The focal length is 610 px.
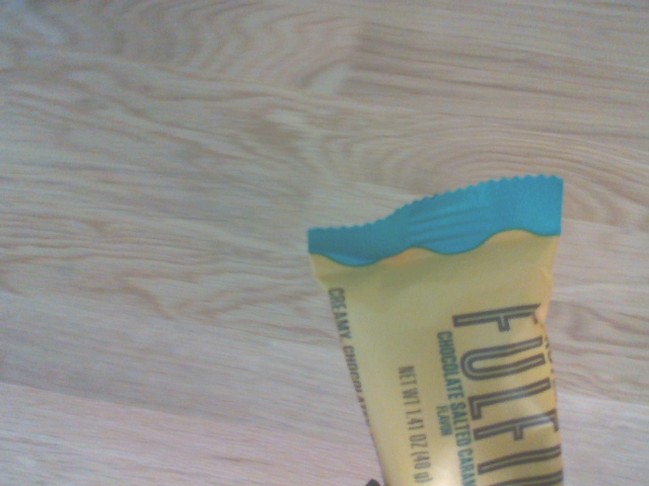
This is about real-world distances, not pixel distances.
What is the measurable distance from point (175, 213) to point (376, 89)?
0.469 ft

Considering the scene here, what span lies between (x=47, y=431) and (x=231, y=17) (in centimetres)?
27.5

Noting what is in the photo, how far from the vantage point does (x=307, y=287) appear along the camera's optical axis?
37.2 cm

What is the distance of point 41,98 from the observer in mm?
383

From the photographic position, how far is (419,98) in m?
0.354

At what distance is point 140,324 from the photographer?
1.256 feet

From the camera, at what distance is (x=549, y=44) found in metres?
0.344

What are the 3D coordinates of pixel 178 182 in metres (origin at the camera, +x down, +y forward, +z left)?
(-0.033, 0.377, 0.090)

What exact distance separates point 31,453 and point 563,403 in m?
0.317

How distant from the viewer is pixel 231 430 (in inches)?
14.96

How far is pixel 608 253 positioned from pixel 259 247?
0.658 ft

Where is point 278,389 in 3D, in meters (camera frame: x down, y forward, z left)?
(0.094, 0.379, 0.029)

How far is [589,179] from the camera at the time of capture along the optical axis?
1.126 ft

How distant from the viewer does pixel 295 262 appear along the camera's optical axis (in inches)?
14.63

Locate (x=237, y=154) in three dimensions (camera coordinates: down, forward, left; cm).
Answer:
(-5.0, 37.1, 5.3)

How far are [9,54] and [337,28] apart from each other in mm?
203

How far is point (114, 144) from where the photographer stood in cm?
38.2

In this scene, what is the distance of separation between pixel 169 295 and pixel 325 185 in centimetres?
11.9
